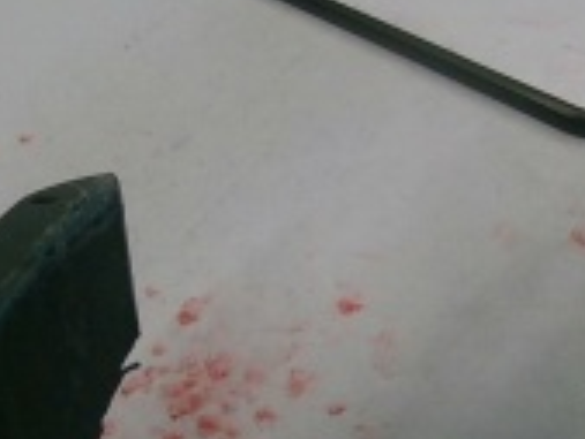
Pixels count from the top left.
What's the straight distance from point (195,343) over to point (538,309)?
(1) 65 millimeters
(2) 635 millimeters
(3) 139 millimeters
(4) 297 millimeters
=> (1)
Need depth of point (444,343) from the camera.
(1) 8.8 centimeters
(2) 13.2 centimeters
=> (2)
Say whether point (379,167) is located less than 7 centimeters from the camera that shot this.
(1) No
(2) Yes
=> (1)
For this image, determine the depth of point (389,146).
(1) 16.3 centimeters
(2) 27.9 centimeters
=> (1)
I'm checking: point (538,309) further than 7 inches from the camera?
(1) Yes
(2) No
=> (2)
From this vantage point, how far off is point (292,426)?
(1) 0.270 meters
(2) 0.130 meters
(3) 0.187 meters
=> (2)
